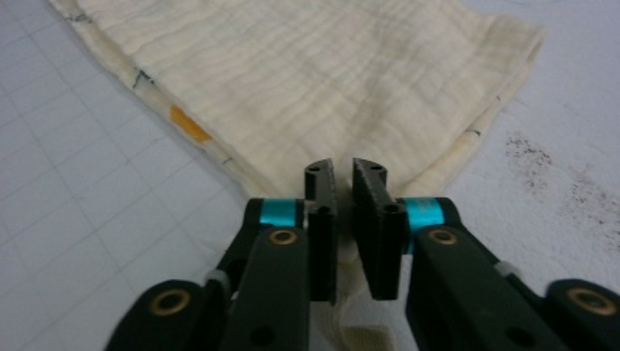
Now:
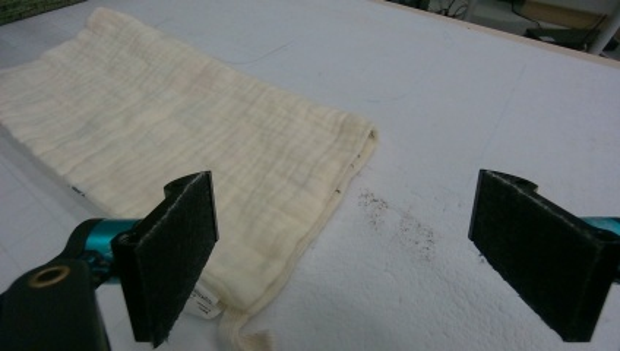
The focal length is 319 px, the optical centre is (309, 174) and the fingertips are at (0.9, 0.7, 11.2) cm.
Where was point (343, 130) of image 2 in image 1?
[490, 38]
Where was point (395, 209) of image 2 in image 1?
[563, 168]
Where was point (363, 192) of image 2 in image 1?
[512, 137]
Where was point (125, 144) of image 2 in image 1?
[202, 27]
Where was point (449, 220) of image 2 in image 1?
out of view
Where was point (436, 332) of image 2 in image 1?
out of view
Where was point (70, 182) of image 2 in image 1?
[138, 64]
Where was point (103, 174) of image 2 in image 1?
[175, 59]
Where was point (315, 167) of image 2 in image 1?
[451, 80]
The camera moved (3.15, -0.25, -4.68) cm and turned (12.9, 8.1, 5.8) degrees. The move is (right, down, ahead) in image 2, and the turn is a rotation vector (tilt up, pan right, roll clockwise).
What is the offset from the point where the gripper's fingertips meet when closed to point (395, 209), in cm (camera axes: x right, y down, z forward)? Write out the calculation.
In image 1: (563, 168)
Lens distortion: small
With the camera's turn undone = (563, 168) rotated by (-12.9, -8.1, -5.8) degrees = (501, 216)
Disparity in x = 501 - 395 = 106 px
Pixels from centre = 501 - 309 = 192 px
Depth = (focal length · move right - pixels from centre · move ahead) / disparity = (319 · 3.15 - 192 · (-4.68)) / 106 = (1004.85 - (-898.56)) / 106 = 1903.41 / 106 = 18.0 cm
Right of the camera = (x - centre x) · depth / focal length = (395 - 309) · 18.0 / 319 = 4.9 cm
Down from the camera = (y - centre y) · depth / focal length = (209 - 174) · 18.0 / 319 = 2.0 cm
Offset = (right, down, depth) - fingertips = (4.9, 2.0, 18.0) - (0.9, 0.7, 11.2) = (4.0, 1.3, 6.8) cm
Between the fingers? no
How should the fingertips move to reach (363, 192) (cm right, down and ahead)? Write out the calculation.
In image 1: (512, 137)
Lens distortion: small
With the camera's turn undone = (512, 137) rotated by (-12.9, -8.1, -5.8) degrees = (452, 193)
Disparity in x = 452 - 363 = 89 px
Pixels from centre = 452 - 309 = 143 px
Depth = (focal length · move right - pixels from centre · move ahead) / disparity = (319 · 3.15 - 143 · (-4.68)) / 89 = (1004.85 - (-669.24)) / 89 = 1674.09 / 89 = 18.8 cm
Right of the camera = (x - centre x) · depth / focal length = (363 - 309) · 18.8 / 319 = 3.2 cm
Down from the camera = (y - centre y) · depth / focal length = (192 - 174) · 18.8 / 319 = 1.1 cm
Offset = (right, down, depth) - fingertips = (3.2, 1.1, 18.8) - (0.9, 0.7, 11.2) = (2.3, 0.4, 7.6) cm
Between the fingers? no
